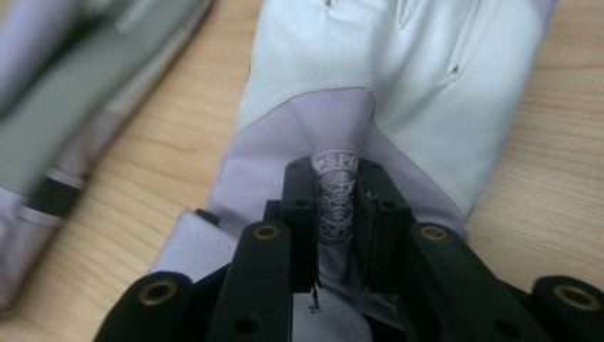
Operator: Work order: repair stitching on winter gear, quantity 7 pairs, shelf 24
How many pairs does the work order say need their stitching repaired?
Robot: 7 pairs
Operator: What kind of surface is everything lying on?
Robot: a light wood-grain surface
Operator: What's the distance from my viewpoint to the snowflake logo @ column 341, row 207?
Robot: ~3.6 inches
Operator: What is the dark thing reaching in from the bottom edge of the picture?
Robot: a black robotic gripper
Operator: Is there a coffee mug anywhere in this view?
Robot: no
